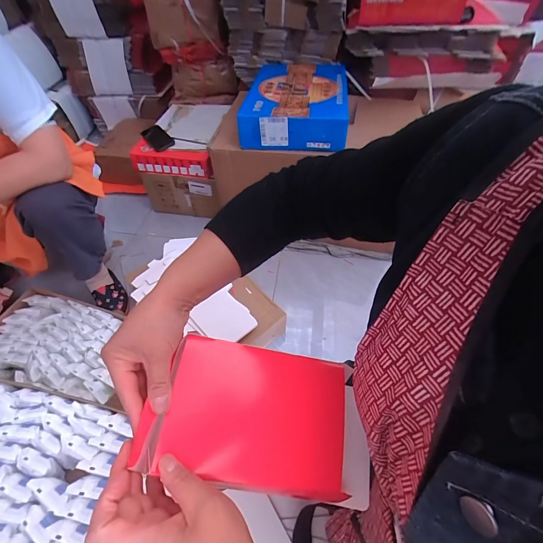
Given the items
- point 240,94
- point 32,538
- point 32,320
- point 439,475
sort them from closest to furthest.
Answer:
point 439,475 < point 32,538 < point 32,320 < point 240,94

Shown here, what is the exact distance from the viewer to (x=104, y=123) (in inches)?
63.31

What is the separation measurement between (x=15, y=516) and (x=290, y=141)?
3.333 feet

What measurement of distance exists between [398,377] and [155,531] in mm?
201

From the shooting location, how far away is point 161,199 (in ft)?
4.025

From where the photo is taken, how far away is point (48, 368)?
753mm

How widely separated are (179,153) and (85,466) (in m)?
0.940

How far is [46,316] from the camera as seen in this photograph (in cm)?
86.6

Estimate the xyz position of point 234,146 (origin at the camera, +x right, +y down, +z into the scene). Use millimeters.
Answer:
(-119, -404, 931)

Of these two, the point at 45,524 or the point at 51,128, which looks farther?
the point at 51,128

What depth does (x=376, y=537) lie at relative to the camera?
290 millimetres

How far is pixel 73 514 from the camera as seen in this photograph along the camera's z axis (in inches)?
19.51

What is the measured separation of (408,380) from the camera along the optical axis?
19.9 cm

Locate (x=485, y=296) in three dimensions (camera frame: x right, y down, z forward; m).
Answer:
(0.125, 0.015, 0.167)

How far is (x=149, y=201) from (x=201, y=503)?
1304 mm

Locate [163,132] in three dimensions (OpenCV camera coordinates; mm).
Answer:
(-430, -556, 1144)

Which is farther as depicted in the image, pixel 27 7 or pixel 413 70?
pixel 27 7

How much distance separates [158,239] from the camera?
1171 millimetres

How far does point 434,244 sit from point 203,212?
1.126 m

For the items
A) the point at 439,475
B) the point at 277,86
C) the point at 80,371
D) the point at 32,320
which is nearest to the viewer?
the point at 439,475

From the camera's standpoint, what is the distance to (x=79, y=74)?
1404 mm

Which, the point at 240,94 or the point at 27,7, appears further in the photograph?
the point at 27,7

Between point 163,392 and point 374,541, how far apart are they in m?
0.264
